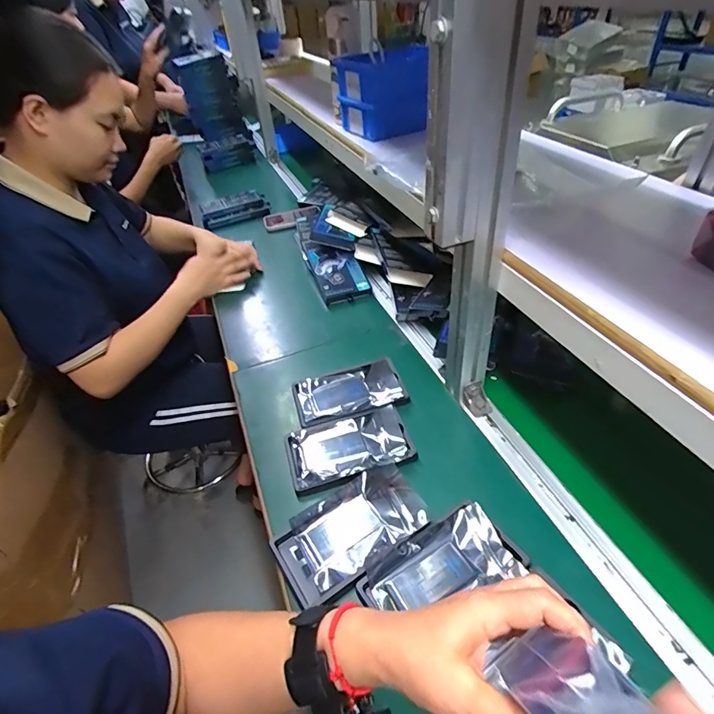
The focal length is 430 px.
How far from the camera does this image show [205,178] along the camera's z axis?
1413mm

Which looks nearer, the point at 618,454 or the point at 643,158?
the point at 618,454

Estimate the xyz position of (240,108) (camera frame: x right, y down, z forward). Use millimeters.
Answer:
(-432, -923, 1607)

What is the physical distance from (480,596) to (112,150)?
0.832m

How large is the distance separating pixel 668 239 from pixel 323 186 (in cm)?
81.4

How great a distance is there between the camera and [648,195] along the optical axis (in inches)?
22.57

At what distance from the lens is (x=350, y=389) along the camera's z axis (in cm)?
63.6

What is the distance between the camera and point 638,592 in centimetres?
42.9

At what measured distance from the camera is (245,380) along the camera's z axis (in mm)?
697

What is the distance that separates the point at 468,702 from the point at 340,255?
2.467ft

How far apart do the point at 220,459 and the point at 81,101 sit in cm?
101.4

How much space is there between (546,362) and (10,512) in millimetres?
890

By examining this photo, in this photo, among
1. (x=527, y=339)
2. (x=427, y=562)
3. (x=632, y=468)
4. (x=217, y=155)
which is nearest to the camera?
(x=427, y=562)

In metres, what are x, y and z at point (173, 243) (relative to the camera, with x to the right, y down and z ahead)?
(-0.412, -0.254, 0.969)

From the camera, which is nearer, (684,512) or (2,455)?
(684,512)

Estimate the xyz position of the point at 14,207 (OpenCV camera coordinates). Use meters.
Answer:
(-0.523, -0.228, 0.659)

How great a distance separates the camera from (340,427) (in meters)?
0.591

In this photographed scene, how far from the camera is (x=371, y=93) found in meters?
0.756

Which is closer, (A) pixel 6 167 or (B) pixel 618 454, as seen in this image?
(B) pixel 618 454

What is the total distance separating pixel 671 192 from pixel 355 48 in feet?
1.949

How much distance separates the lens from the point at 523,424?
652 mm

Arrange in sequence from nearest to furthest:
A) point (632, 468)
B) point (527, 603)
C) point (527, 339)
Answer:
point (527, 603), point (632, 468), point (527, 339)

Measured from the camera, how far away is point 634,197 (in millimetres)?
586
